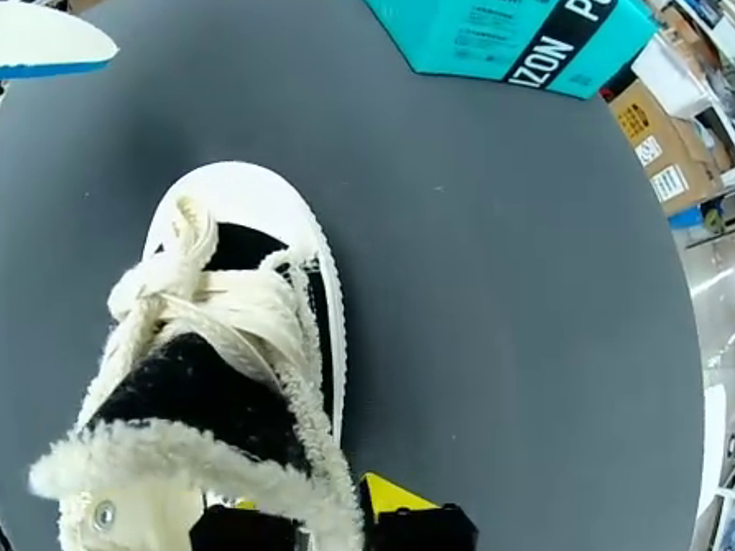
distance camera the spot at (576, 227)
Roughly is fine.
10 inches

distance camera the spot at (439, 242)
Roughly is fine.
8 inches

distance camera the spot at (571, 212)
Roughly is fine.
10 inches

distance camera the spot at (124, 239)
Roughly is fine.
7 inches

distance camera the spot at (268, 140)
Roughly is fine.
8 inches

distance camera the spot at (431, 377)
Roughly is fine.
7 inches

